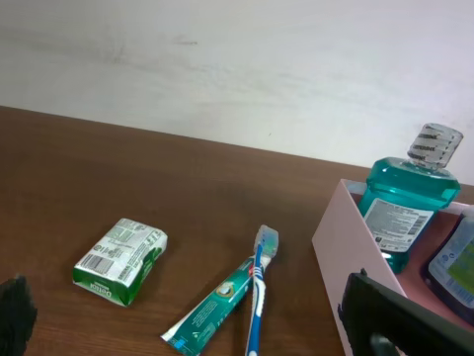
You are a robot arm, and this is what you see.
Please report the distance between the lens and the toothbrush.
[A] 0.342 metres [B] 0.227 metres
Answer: A
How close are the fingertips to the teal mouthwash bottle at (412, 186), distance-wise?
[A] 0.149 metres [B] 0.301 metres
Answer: B
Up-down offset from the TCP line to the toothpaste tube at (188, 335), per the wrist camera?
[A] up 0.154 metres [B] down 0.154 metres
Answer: B
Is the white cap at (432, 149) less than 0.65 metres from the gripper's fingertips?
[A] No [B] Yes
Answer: B
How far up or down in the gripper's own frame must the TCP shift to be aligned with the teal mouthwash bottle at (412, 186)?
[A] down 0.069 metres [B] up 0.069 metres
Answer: A
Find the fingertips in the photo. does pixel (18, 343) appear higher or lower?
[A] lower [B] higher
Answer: A
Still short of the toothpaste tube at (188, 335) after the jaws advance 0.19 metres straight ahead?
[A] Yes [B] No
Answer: B
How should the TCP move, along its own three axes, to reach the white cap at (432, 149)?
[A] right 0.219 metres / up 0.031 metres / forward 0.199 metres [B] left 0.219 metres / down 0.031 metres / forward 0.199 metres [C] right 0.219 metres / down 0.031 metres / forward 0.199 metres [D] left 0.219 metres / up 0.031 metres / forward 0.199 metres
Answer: C
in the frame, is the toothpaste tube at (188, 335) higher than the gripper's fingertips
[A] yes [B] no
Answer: B
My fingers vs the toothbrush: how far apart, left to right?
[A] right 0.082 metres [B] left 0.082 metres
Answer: A
